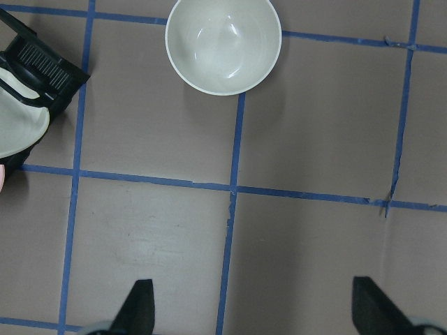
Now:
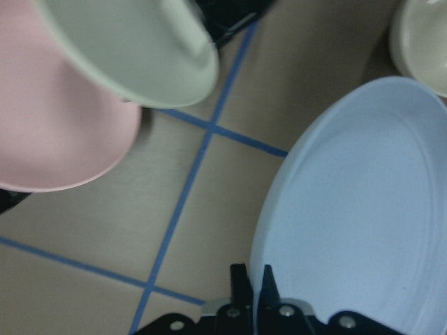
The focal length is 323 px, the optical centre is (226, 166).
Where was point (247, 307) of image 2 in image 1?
on the gripper
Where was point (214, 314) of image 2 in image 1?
on the gripper
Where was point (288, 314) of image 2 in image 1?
on the gripper
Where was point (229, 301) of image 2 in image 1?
on the gripper
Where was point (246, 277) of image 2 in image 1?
on the gripper
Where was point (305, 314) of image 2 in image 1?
on the gripper
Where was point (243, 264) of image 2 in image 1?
on the gripper
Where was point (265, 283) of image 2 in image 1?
on the gripper
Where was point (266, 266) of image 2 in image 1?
on the gripper
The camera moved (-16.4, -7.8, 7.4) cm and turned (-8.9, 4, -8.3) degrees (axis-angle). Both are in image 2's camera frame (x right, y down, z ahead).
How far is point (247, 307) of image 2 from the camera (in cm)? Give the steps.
In image 1: it moves with the camera, so can't triangulate
Depth ≈ 11.8 cm
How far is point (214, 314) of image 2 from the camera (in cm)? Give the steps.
In image 1: it moves with the camera, so can't triangulate
Depth ≈ 11.8 cm
